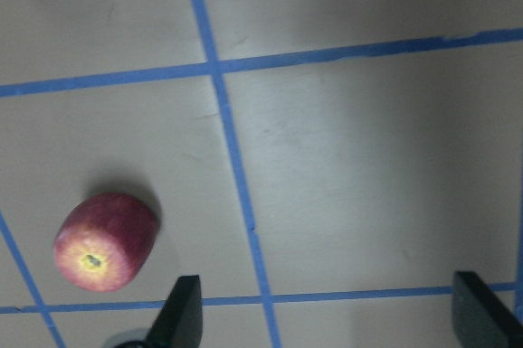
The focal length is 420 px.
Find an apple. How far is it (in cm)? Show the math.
Pixel: (105, 239)
Edge pixels: (66, 218), (142, 263)
Size in the image = √((142 - 66)² + (263 - 218)²) = 88 px
True size ≈ 7.1 cm
Distance = focal length · true size / size in the image = 420 · 7.1 / 88 = 33.9 cm
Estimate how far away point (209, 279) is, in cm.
41.0
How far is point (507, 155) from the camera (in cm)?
33.9
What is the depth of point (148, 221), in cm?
37.1
